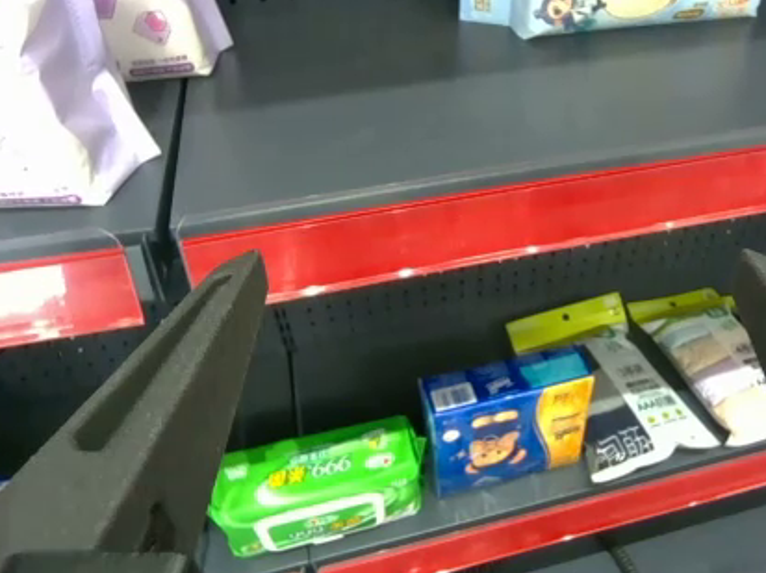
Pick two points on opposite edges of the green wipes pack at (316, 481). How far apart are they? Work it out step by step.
True span ≈ 10.6 cm
Edges: (307, 435), (329, 541)
Apparent span = √((329 − 307)² + (541 − 435)²) = 108 px
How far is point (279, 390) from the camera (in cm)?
76.0
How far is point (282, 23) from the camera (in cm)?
50.4
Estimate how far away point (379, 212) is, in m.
0.313
